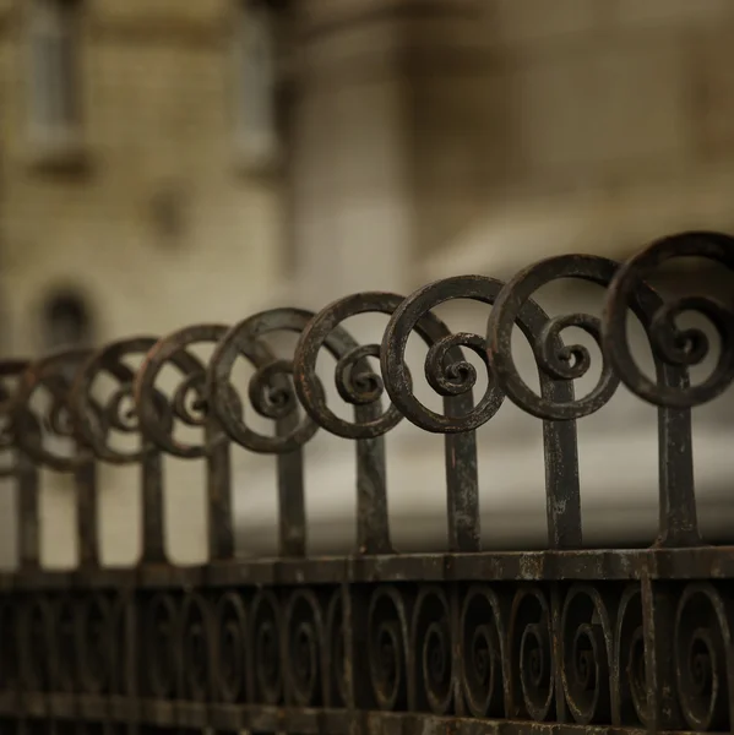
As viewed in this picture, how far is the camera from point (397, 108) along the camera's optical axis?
27.0 meters

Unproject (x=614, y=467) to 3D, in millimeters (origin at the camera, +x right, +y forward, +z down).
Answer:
(1319, 19442, 532)

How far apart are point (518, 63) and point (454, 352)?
2074 cm

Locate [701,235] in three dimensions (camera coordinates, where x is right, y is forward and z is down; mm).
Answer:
(417, 4548, -164)

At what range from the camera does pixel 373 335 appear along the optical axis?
21478 millimetres

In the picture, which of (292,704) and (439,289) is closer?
(439,289)

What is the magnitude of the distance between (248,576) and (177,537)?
2512 centimetres

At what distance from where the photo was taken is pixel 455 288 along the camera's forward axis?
17.3ft

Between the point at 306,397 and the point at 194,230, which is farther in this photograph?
the point at 194,230

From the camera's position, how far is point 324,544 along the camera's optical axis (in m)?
21.5

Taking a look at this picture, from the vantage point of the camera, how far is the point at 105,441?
7141mm

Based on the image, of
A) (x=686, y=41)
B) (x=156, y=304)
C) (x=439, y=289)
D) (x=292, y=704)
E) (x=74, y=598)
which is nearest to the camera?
(x=439, y=289)

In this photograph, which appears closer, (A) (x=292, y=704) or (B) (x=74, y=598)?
(A) (x=292, y=704)

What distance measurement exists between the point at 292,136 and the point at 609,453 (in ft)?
38.6

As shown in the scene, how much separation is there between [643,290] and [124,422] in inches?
111

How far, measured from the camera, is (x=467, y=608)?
5463 mm

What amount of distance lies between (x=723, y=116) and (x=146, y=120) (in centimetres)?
1230

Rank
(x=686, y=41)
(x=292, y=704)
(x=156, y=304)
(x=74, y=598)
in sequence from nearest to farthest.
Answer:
(x=292, y=704), (x=74, y=598), (x=686, y=41), (x=156, y=304)

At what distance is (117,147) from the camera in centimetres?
3573

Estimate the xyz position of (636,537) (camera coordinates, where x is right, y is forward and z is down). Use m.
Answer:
(1.41, 19.09, 0.89)

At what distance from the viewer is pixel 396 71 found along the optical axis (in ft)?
88.5

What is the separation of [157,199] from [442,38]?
30.0ft

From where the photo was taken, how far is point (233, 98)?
35.9 meters
